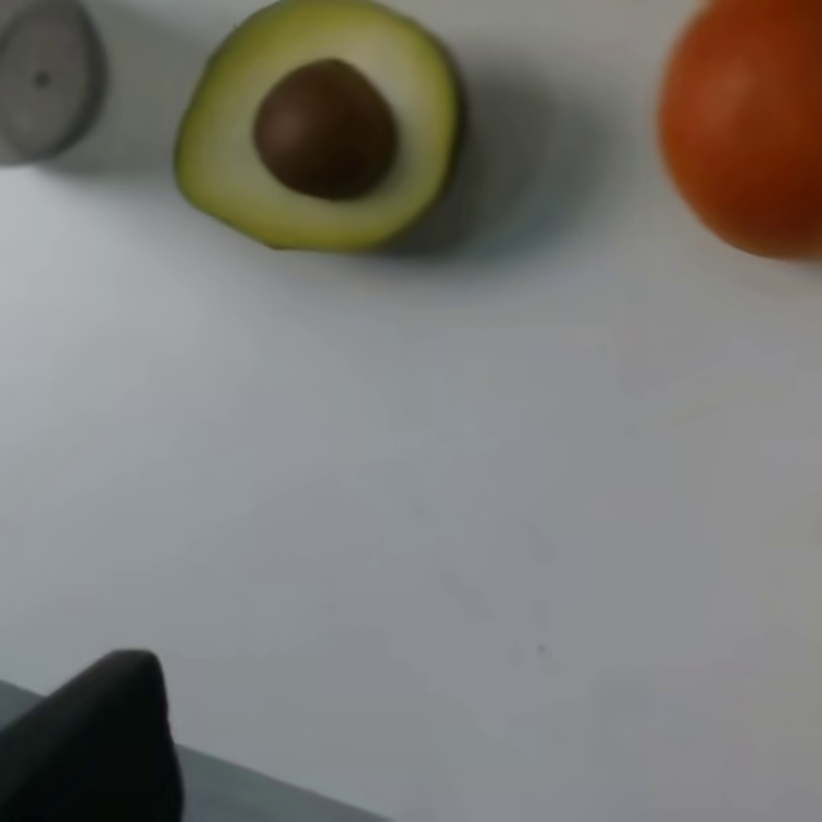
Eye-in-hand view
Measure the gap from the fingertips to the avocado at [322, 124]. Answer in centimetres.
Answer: 19.6 cm
